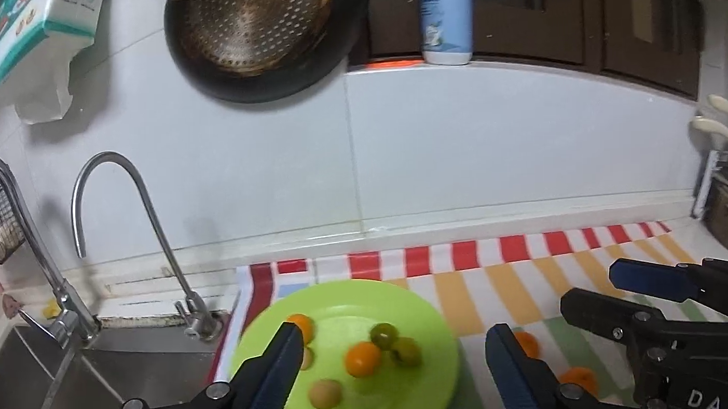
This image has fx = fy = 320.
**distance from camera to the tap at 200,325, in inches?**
From where the picture was taken, the tap at 200,325 is about 12.7 in away.

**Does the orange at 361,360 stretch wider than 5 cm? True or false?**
False

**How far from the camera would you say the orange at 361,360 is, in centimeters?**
In this image, the depth of the orange at 361,360 is roughly 26.4 cm.

